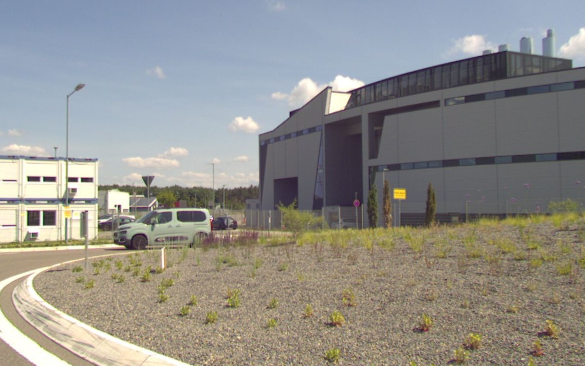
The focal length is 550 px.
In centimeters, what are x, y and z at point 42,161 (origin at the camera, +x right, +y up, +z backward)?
(-1633, 137, -3464)

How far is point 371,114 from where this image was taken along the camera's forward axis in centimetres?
6635

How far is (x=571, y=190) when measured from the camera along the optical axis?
5158 centimetres

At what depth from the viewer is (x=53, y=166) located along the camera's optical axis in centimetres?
3508

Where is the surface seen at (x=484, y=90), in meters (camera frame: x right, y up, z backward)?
(18.38, 8.67, -55.93)

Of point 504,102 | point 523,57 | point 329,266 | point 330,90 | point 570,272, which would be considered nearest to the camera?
point 570,272

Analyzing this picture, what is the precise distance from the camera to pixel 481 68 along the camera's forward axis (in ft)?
200

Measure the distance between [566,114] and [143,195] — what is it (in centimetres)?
3857

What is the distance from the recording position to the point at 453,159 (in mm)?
57795

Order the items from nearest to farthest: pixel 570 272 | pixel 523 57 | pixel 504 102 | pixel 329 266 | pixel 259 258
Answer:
pixel 570 272, pixel 329 266, pixel 259 258, pixel 504 102, pixel 523 57

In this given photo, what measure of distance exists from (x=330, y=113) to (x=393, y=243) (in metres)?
65.6

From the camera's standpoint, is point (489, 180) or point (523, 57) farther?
point (523, 57)

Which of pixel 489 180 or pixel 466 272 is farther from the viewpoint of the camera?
pixel 489 180

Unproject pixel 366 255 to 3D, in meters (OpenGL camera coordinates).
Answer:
(1.15, -1.09, -8.87)

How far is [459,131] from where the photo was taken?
57267 millimetres

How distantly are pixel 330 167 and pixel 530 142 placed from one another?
2668cm

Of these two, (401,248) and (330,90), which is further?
(330,90)

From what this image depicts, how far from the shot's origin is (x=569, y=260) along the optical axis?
7.11 metres

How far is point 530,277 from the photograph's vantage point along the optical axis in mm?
6579

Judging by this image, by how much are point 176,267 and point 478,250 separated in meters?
5.01

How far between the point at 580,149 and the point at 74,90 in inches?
1695

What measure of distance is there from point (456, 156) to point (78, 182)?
123 feet

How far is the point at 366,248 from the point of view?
9278mm
